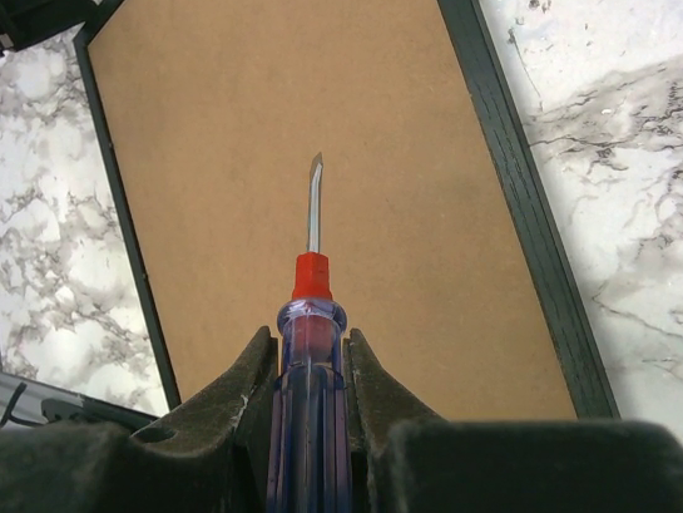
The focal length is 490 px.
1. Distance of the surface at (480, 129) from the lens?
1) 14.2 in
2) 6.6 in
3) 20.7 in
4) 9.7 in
4
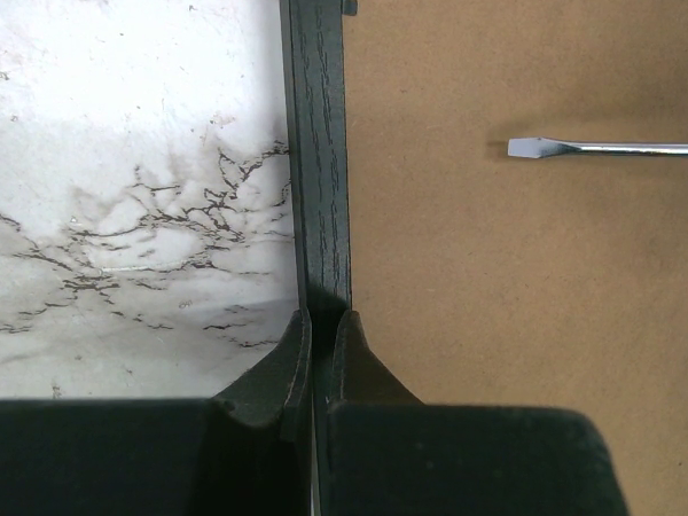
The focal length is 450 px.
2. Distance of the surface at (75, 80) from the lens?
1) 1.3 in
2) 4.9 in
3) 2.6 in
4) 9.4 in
2
